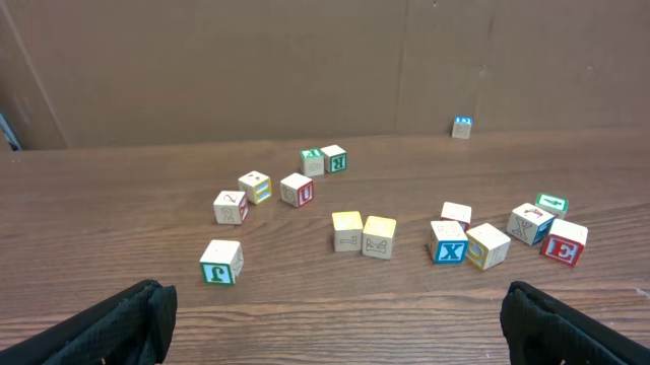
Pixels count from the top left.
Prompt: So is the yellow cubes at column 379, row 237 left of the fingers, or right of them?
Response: right

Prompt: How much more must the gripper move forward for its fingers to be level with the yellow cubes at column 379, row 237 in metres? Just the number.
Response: 0.202

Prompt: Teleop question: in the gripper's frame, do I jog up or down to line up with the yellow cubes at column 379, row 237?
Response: down

